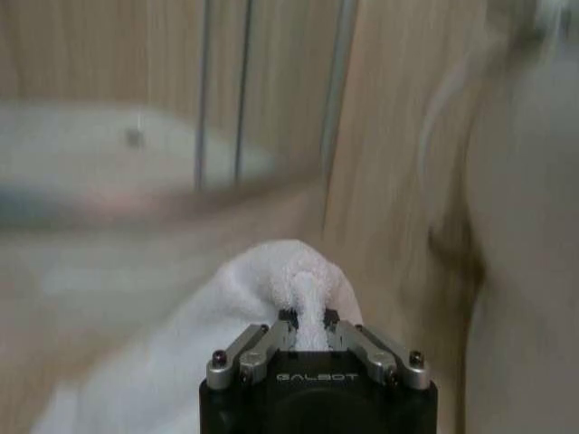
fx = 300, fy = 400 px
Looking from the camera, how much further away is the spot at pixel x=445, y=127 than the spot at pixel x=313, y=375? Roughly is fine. About 45 centimeters
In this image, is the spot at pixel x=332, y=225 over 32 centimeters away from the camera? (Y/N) Y
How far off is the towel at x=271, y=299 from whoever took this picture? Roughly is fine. About 20 centimeters
